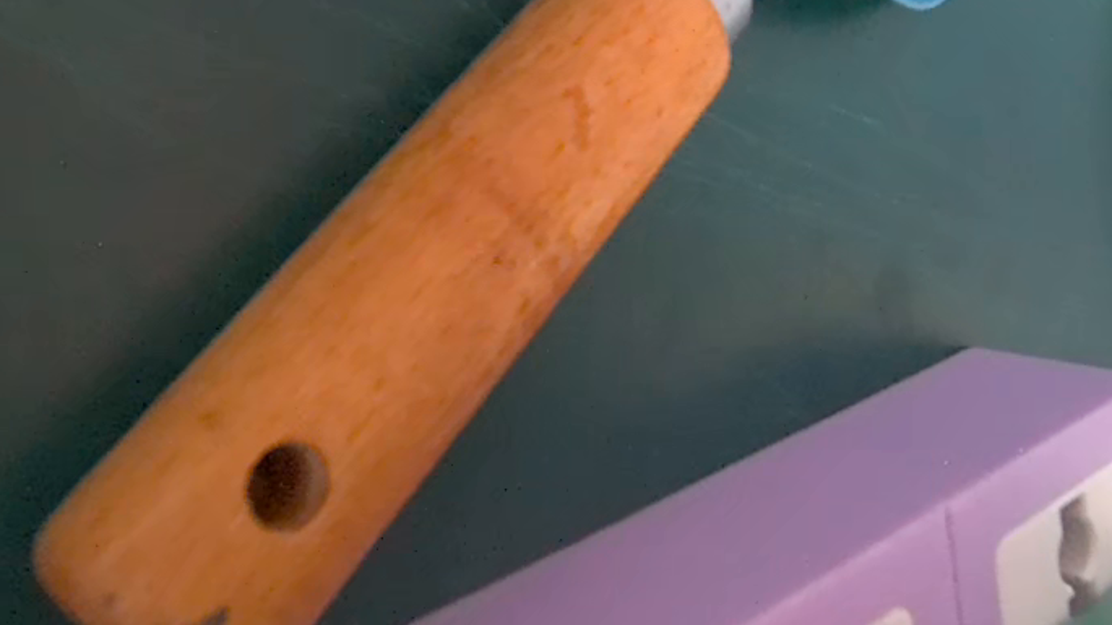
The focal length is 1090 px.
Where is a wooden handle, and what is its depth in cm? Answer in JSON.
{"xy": [215, 530], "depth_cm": 8.7}
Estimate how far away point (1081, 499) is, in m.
0.133
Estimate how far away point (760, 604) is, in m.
0.104
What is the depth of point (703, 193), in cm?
14.1
